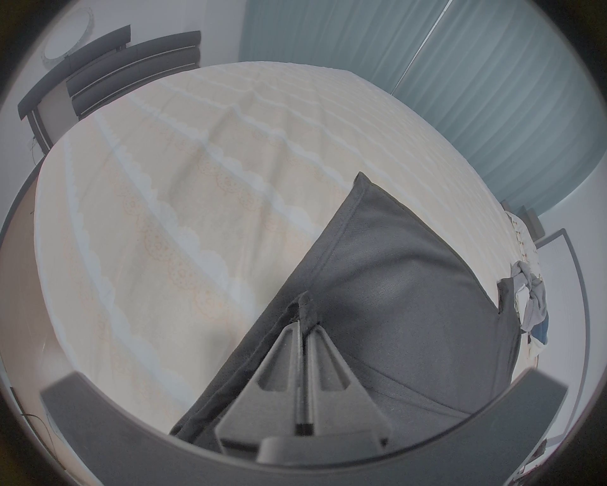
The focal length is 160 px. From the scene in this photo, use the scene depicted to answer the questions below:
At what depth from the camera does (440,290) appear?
0.146 m

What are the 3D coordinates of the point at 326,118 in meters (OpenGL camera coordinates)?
(0.042, 0.215, -0.240)

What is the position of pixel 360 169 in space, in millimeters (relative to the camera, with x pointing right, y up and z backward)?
(77, 97, -197)

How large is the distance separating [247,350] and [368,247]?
0.122 metres

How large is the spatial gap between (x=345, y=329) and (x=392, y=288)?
0.191 ft

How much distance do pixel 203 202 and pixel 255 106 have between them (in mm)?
193

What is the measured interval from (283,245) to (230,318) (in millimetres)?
64

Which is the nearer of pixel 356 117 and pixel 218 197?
pixel 218 197

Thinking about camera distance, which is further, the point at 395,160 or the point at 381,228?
the point at 395,160

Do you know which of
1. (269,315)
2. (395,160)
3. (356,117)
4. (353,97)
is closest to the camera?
(269,315)

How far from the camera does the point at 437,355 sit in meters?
0.114

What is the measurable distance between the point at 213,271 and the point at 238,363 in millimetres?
61

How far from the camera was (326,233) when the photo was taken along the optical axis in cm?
13.7

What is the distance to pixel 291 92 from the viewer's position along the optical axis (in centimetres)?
26.7

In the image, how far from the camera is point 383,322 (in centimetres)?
11.4

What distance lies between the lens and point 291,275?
0.377 feet

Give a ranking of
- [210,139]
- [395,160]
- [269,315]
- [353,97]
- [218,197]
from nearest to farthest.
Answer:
1. [269,315]
2. [218,197]
3. [210,139]
4. [395,160]
5. [353,97]

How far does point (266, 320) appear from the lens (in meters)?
0.096

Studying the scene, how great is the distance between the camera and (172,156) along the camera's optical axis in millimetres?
126

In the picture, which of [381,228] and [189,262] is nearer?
[189,262]

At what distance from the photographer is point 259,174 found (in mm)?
145

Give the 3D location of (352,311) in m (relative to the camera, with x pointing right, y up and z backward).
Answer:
(0.036, -0.050, -0.112)

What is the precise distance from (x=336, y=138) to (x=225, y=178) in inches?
6.90
